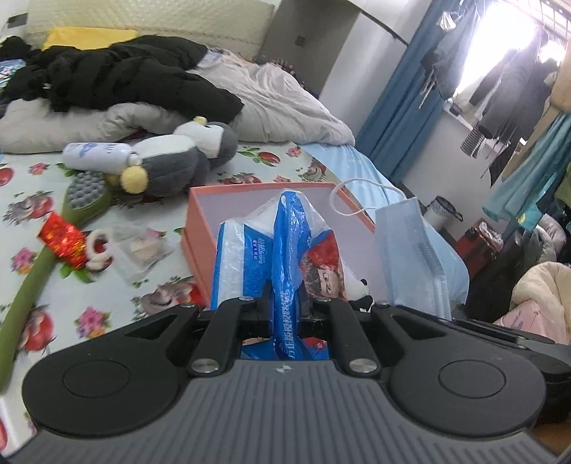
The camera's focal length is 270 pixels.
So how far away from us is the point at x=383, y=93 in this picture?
I'd estimate 2.20m.
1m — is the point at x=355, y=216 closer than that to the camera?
yes
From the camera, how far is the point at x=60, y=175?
Looks like 0.43m.
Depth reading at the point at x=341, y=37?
Approximately 1.64m.
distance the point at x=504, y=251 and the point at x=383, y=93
Approximately 1.76m.
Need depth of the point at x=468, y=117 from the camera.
Maybe 1.35m.
